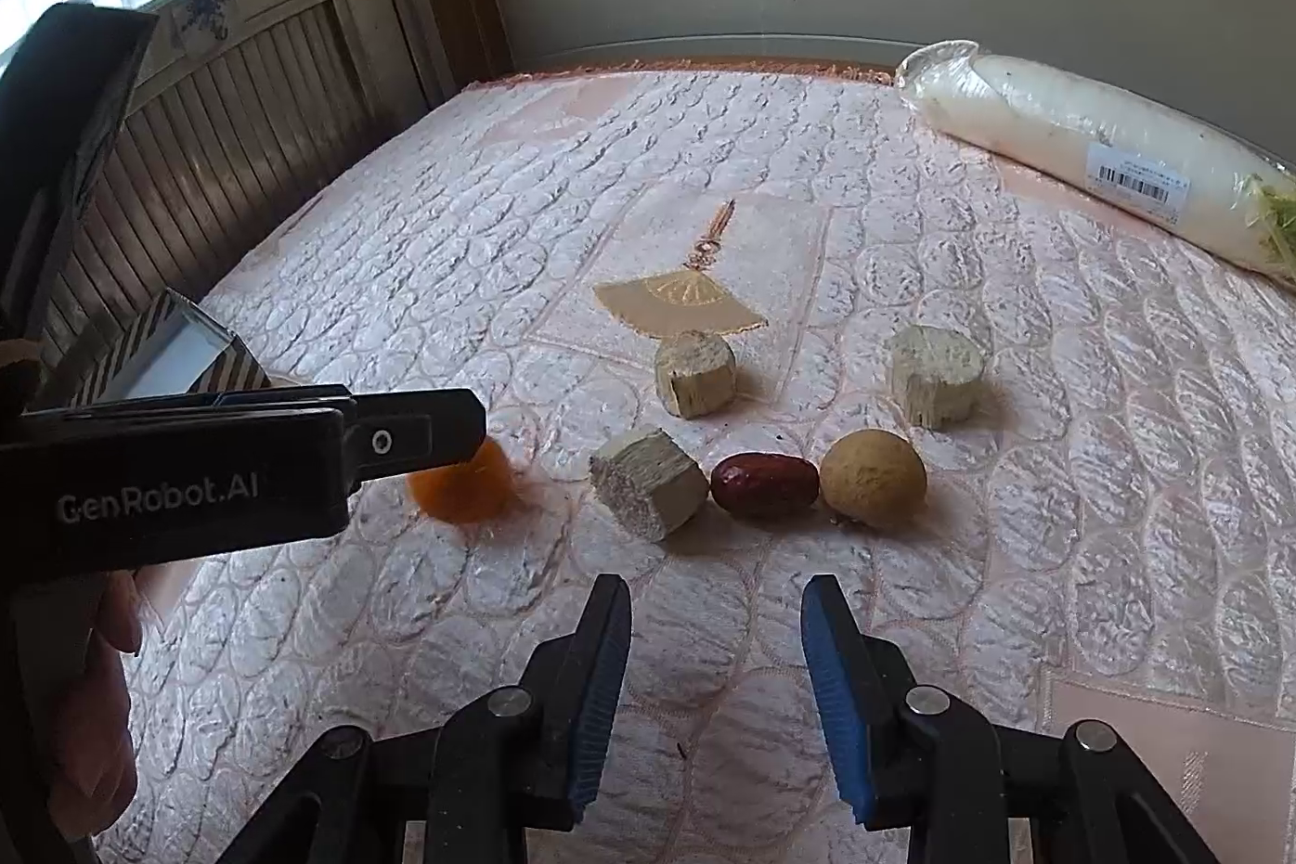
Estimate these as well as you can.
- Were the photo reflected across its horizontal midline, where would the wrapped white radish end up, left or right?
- Right
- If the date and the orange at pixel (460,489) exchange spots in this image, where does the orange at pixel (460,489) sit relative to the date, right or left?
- Right
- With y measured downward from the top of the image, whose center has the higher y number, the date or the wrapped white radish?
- The date
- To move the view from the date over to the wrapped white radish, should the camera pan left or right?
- Right
